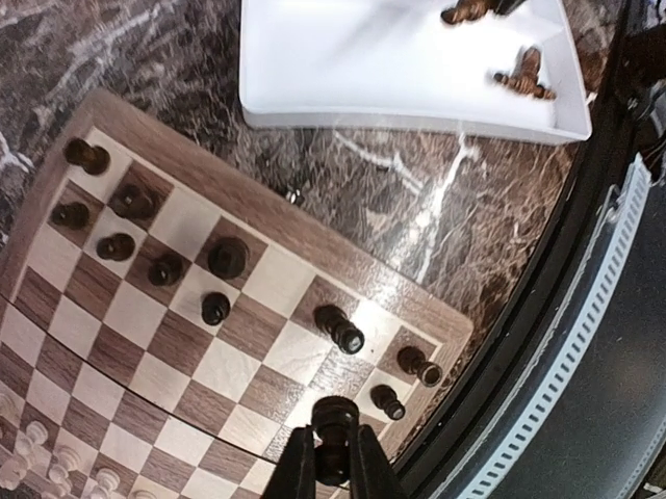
Estimate the camera's range to point (482,465). (Unit: mm)
Answer: ~257 mm
Now find how far point (174,75) is from point (482,465). (Unit: mm)
Answer: ~390 mm
Which is nearer in depth, point (174,75) or point (530,474)?
Answer: Point (174,75)
How much distance separates the camera from point (300,71), in mm?
Answer: ~210 mm
How far off is point (530,474) from point (300,71), in mm?
Answer: ~416 mm
farther from camera: point (187,360) or point (460,88)?
Answer: Point (460,88)
